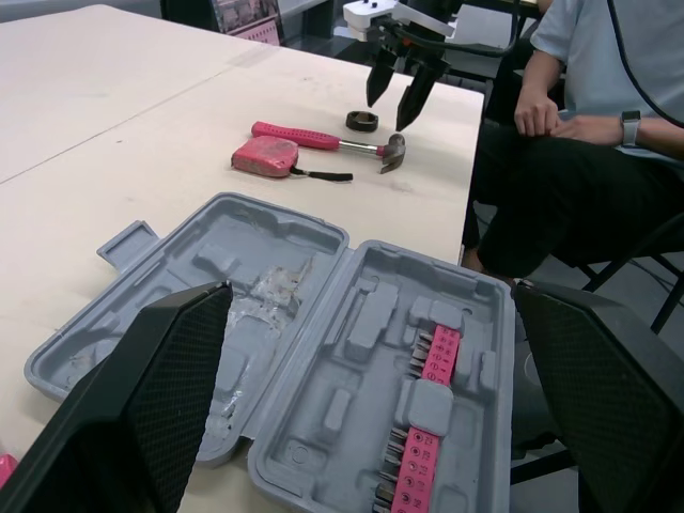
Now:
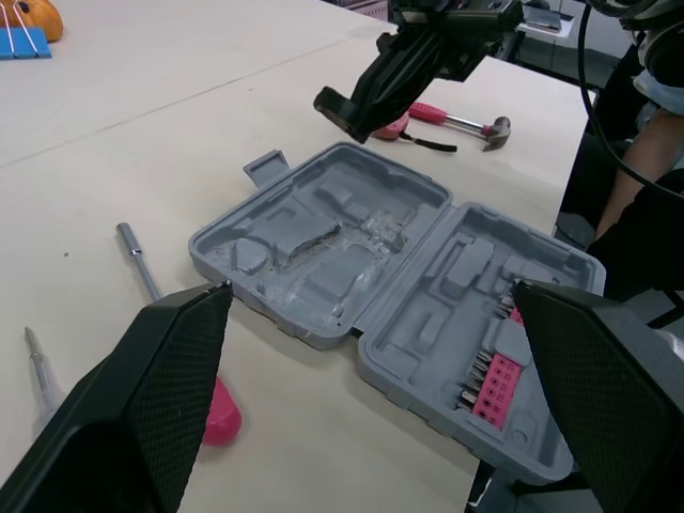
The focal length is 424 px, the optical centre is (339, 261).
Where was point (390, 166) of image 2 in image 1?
[279, 213]
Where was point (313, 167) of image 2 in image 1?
[190, 230]
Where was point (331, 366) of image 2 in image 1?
[224, 485]
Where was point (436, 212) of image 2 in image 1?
[333, 259]
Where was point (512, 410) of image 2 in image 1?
[437, 494]
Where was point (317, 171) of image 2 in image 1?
[197, 233]
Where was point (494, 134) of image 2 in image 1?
[389, 154]
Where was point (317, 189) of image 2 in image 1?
[196, 257]
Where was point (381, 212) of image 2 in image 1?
[272, 270]
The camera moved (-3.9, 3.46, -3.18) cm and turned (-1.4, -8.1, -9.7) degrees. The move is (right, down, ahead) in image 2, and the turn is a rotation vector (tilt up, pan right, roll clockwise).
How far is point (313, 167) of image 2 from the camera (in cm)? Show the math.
In image 1: (190, 230)
Lens distortion: small
With the camera's turn undone = (190, 230) rotated by (1.4, 8.1, 9.7) degrees = (262, 202)
Shift in x = 262 − 313 = -51 px
Pixels from centre = 262 − 339 = -77 px
Depth = (focal length × move right − pixels from centre × move ahead) ÷ shift = (424 × (-3.9) − (-77) × (-3.18)) ÷ (-51) = (-1653.6 − 244.86) ÷ (-51) = -1898.46 ÷ (-51) = 37.2 cm
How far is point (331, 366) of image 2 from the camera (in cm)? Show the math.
In image 1: (224, 485)
Lens distortion: small
With the camera's turn undone = (224, 485) rotated by (1.4, 8.1, 9.7) degrees = (254, 448)
Shift in y = 448 − 366 = 82 px
Pixels from centre = 448 − 261 = 187 px
Depth = (focal length × move down − pixels from centre × move ahead) ÷ shift = (424 × 3.46 − 187 × (-3.18)) ÷ 82 = (1467.04 − (-594.66)) ÷ 82 = 2061.7 ÷ 82 = 25.1 cm
